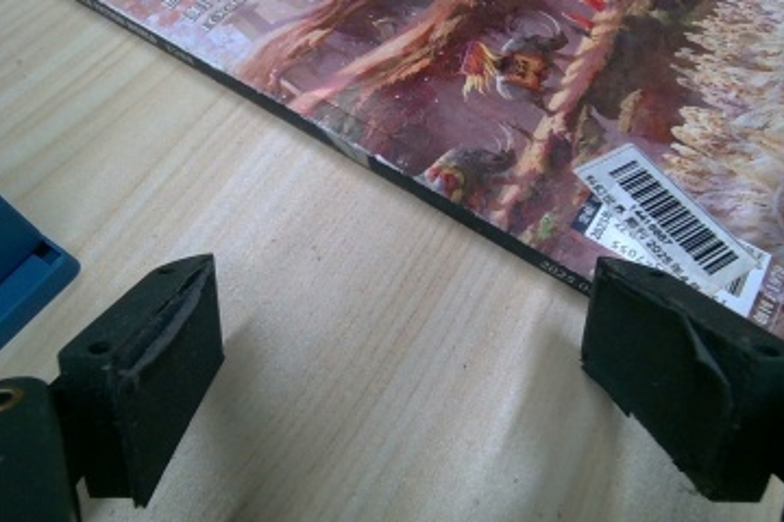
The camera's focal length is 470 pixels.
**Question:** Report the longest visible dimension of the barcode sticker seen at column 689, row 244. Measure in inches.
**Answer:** 1.8 inches

